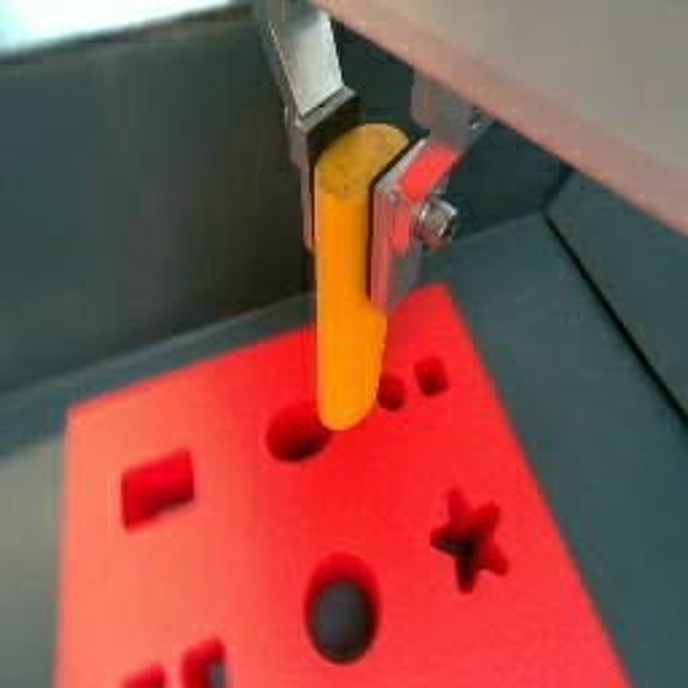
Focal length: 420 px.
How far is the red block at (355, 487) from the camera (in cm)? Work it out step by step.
Physical span ≈ 23.9 cm
Endpoints: (65, 487), (536, 487)
Span in the image = 536 − 65 = 471 px
Distance = focal length × physical span / span in the image = 420 × 23.9 / 471 = 21.3 cm
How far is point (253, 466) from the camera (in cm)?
21.6
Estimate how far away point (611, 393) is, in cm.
29.5
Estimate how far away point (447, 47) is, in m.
0.069
